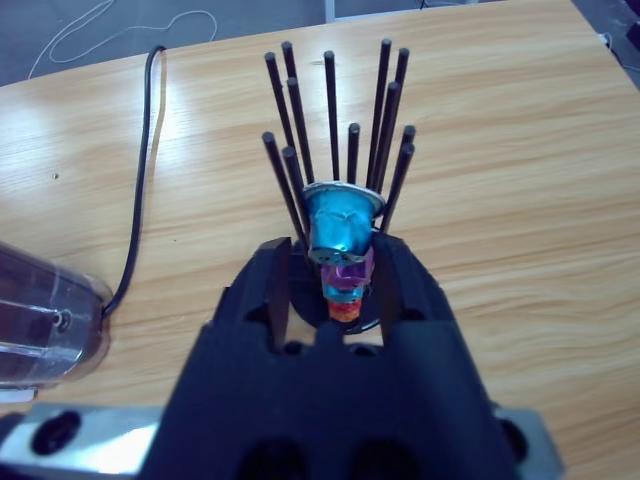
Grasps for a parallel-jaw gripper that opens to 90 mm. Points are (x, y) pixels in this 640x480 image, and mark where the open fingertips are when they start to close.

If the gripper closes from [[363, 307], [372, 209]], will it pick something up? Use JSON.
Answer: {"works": false, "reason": "finger_hits_object"}

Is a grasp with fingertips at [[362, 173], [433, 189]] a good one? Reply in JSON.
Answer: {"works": true}

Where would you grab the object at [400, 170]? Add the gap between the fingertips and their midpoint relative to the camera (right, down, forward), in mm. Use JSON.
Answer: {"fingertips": [[365, 183], [425, 194]], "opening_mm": 28, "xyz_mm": [31, -30, 138]}

